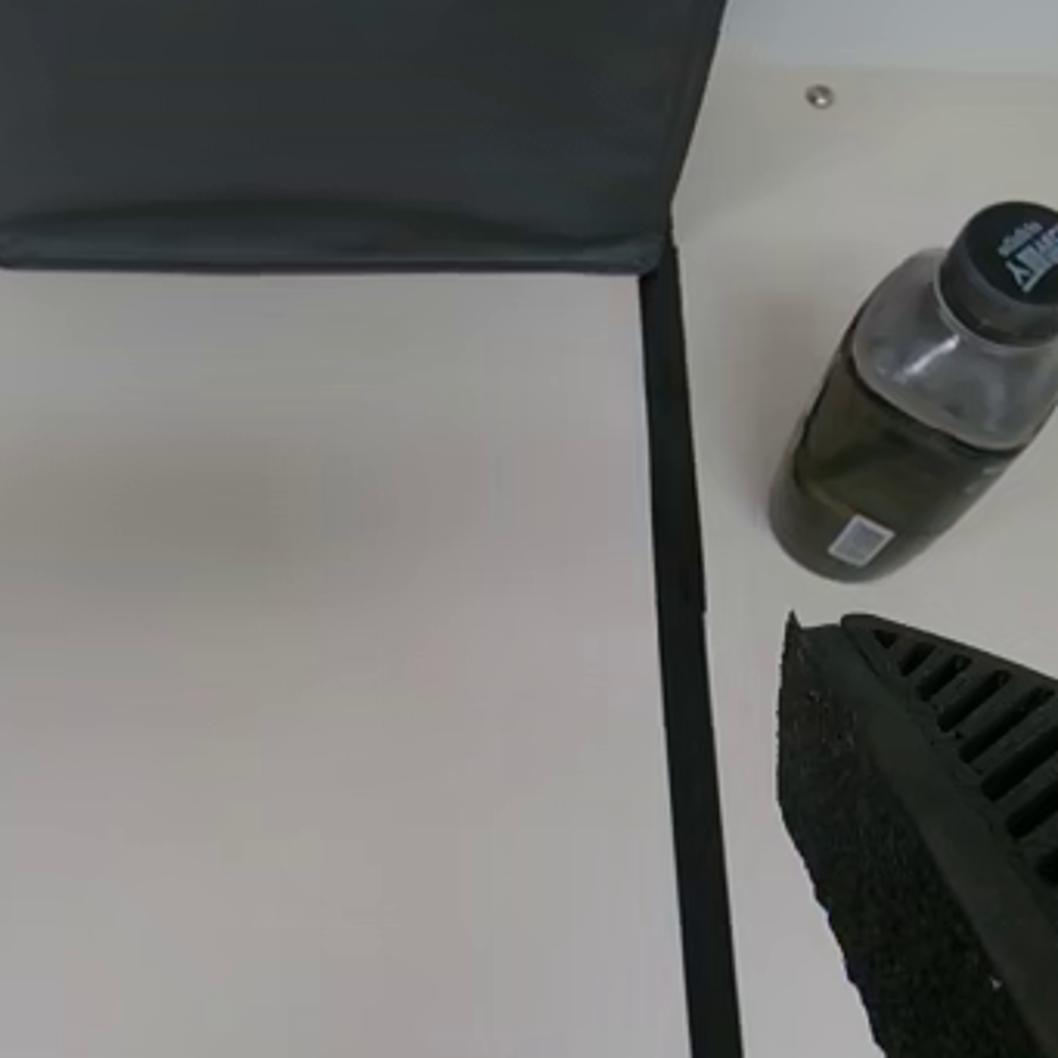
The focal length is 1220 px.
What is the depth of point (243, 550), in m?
0.47
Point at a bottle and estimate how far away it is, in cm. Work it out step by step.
Location: (950, 367)
Opposite edges: (841, 344), (1032, 440)
Apparent size = √((1032 - 841)² + (440 - 344)²) = 214 px
Actual size ≈ 6.5 cm
Distance = focal length · actual size / apparent size = 1220 · 6.5 / 214 = 37.1 cm
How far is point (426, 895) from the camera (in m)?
0.42
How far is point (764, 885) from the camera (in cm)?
42.6
